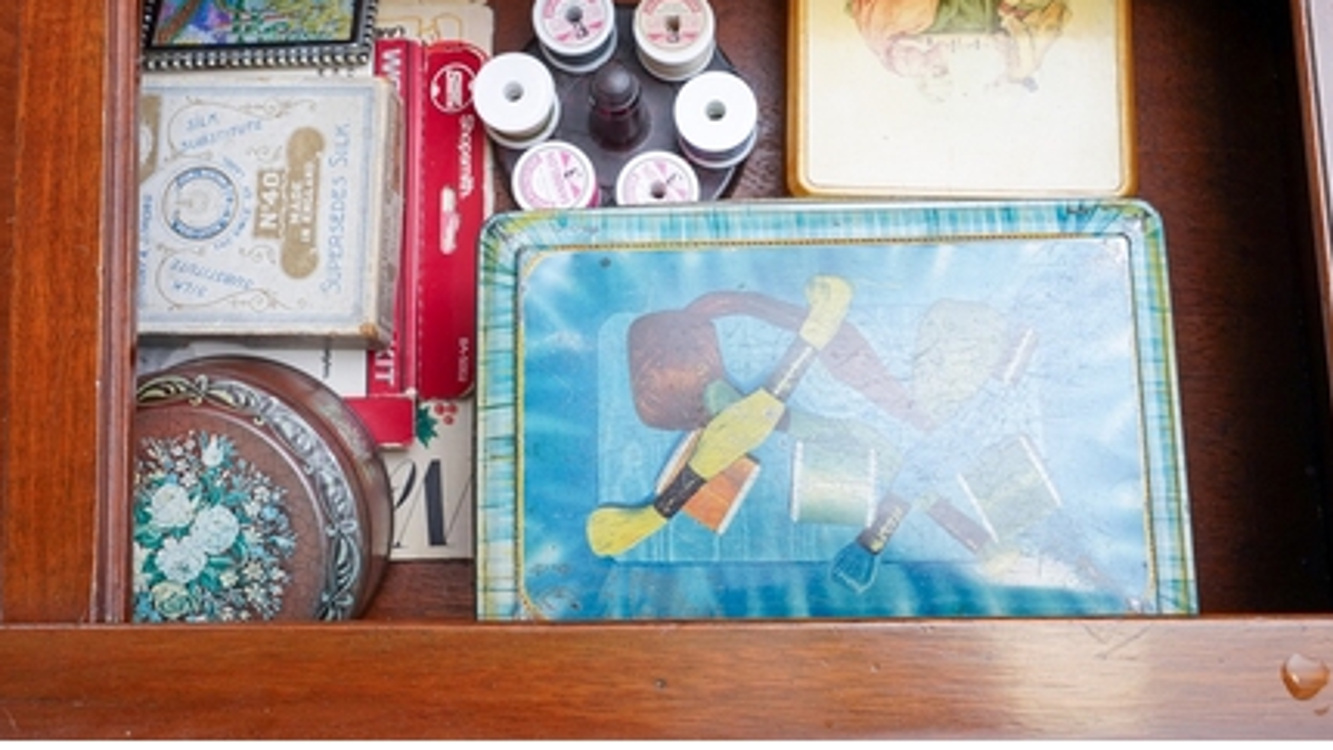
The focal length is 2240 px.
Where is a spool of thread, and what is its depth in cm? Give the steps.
Pixel: (717, 119)
Edge pixels: (714, 72), (717, 165)
Size in pixels = sqrt((717 - 714)**2 + (165 - 72)**2) = 93 px
Actual size ~ 3.2 cm
Distance = focal length * actual size / size in pixels = 2240 * 3.2 / 93 = 77.1 cm
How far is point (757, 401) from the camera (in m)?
0.723
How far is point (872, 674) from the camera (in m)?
0.641
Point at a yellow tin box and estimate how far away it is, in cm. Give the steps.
Pixel: (959, 44)
Edge pixels: (792, 29), (1129, 63)
Size in pixels = sqrt((1129 - 792)**2 + (63 - 29)**2) = 339 px
Actual size ~ 11.8 cm
Distance = focal length * actual size / size in pixels = 2240 * 11.8 / 339 = 78.0 cm
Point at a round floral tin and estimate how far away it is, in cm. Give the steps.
Pixel: (252, 497)
Edge pixels: (162, 373), (339, 618)
Size in pixels = sqrt((339 - 162)**2 + (618 - 373)**2) = 302 px
Actual size ~ 9.7 cm
Distance = focal length * actual size / size in pixels = 2240 * 9.7 / 302 = 71.9 cm
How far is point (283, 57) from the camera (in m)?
0.798
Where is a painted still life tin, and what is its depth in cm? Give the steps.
Pixel: (832, 413)
Edge pixels: (485, 413), (1173, 413)
Size in pixels = 1173 - 485 = 688 px
Actual size ~ 22.2 cm
Distance = focal length * actual size / size in pixels = 2240 * 22.2 / 688 = 72.3 cm
